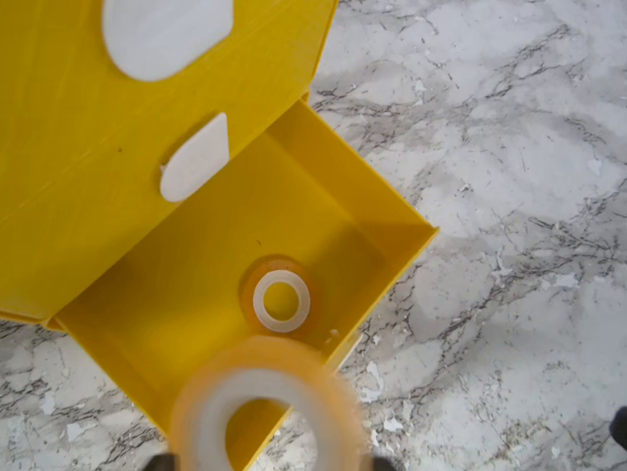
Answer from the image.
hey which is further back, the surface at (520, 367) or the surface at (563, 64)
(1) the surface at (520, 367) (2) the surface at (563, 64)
2
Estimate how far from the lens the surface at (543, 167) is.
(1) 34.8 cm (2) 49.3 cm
1
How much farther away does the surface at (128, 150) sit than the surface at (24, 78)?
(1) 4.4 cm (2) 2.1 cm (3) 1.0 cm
1
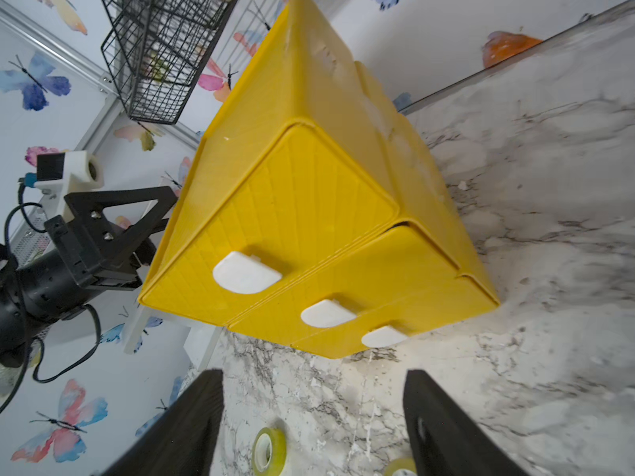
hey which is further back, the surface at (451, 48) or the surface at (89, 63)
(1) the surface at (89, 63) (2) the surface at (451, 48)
1
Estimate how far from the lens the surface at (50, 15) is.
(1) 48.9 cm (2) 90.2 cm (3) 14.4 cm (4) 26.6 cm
1
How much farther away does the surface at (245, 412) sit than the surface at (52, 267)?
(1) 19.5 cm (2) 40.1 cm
1
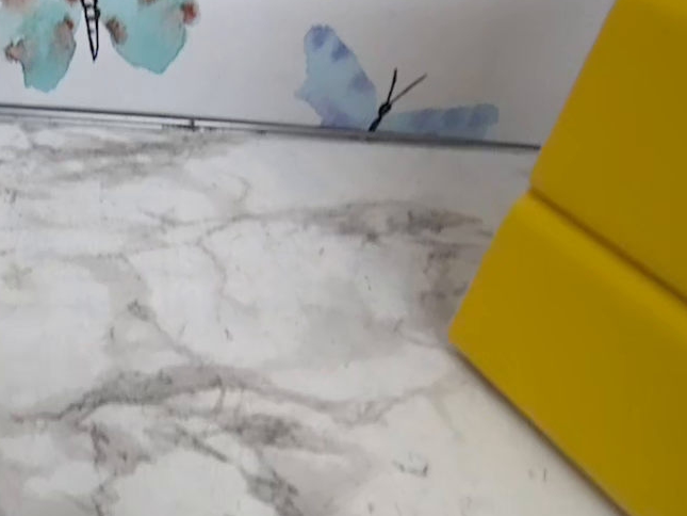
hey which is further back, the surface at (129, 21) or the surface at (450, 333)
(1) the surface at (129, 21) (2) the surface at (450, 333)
1
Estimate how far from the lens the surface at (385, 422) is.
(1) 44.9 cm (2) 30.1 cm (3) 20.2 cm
2
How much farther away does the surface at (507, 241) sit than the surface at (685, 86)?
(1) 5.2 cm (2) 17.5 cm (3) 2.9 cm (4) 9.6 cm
1
